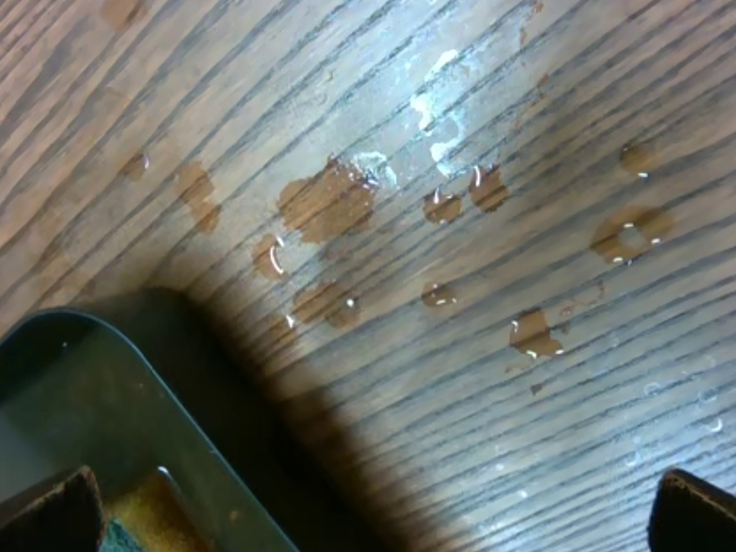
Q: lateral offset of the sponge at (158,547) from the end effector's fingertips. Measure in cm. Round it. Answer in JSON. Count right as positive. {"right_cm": -7}
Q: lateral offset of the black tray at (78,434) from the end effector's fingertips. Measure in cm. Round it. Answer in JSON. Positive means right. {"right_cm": -11}
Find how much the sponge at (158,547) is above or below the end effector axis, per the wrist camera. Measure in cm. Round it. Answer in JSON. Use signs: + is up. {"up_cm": -9}
